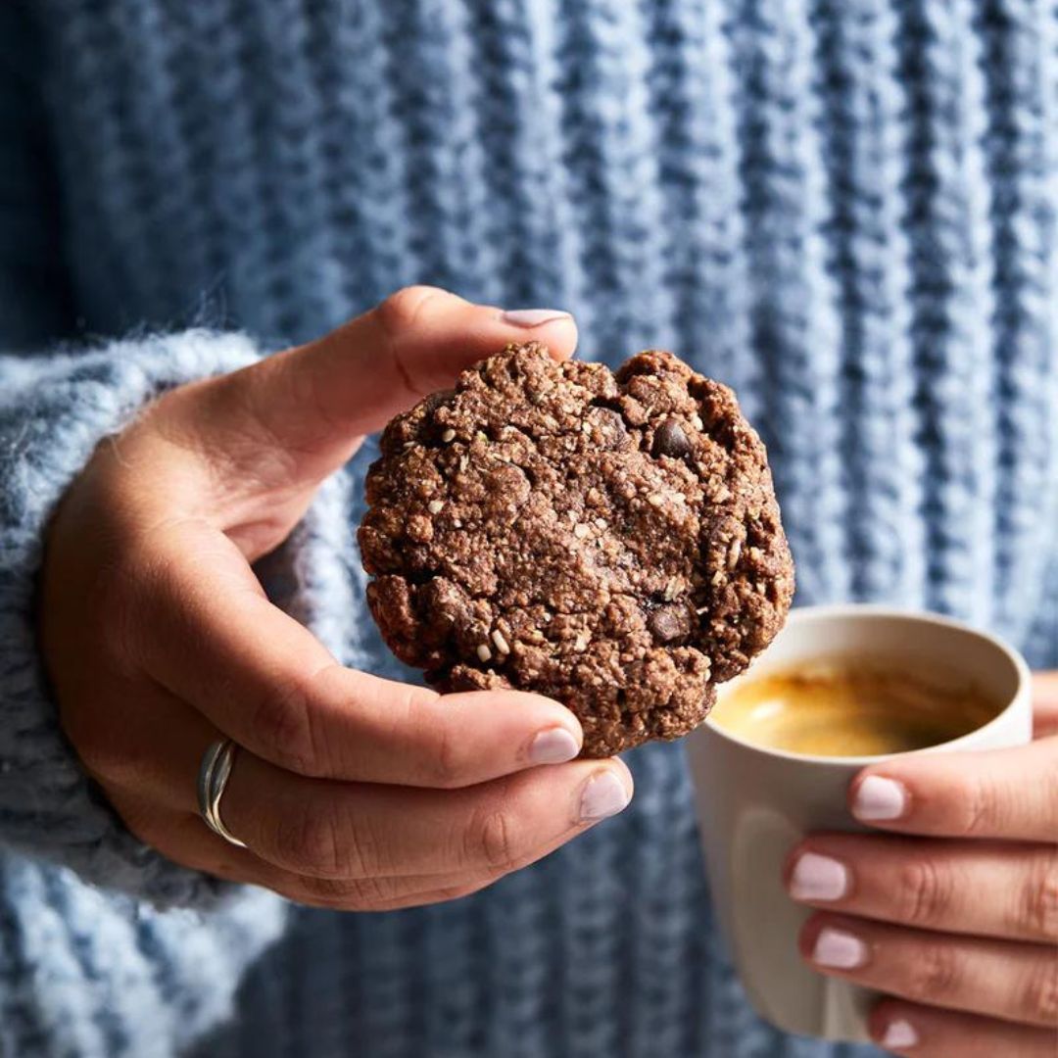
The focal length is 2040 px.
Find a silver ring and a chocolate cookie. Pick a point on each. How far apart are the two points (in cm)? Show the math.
Silver ring: pixel (216, 788), depth ≈ 34.6 cm
Chocolate cookie: pixel (578, 540), depth ≈ 32.8 cm
Offset in the image plane ≈ 7.4 cm
Depth offset = 34.6 − 32.8 = 1.8 cm
Distance = √(offset in the image plane² + depth offset²) = √(7.4² + 1.8²) = 7.6 cm
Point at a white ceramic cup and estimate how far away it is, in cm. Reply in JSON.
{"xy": [817, 793], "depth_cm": 38.1}
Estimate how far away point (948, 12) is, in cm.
47.3
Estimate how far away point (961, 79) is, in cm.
47.7
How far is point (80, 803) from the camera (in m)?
0.389
